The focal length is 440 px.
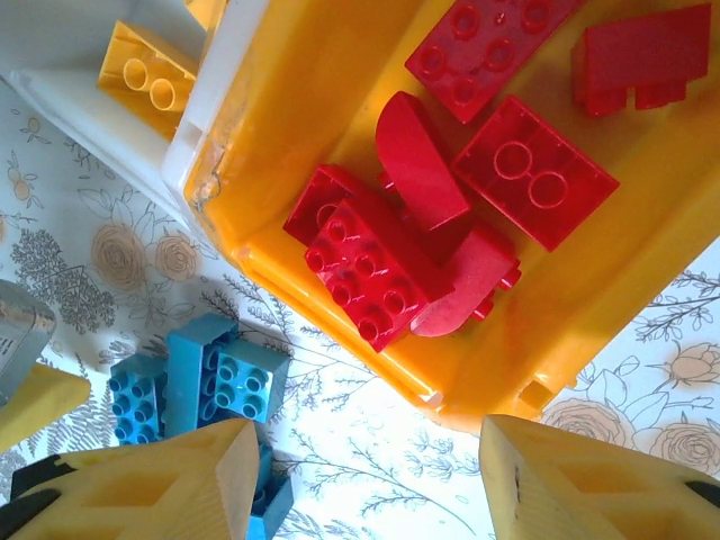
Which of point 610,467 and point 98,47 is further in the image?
point 98,47

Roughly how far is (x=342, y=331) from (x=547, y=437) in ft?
0.340

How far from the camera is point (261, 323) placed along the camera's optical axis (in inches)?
9.20

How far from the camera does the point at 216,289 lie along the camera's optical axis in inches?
9.36

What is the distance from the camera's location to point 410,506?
9.22 inches

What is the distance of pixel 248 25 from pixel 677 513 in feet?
0.440

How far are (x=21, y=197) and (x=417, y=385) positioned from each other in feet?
0.869

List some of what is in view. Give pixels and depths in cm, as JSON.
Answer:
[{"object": "orange brick", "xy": [141, 68], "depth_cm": 19.0}]

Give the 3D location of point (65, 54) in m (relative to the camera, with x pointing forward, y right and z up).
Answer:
(0.188, -0.129, 0.093)

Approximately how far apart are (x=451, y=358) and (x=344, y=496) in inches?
4.88

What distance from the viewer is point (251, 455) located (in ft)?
0.294

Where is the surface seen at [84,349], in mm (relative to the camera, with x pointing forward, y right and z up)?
(282, -181, -52)

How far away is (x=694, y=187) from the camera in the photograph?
10.8cm

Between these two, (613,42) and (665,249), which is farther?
(613,42)

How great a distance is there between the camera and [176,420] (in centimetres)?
22.7

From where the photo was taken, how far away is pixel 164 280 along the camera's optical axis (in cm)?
24.7

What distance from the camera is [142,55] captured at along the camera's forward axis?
19.1 centimetres

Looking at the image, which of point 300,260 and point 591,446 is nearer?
point 591,446
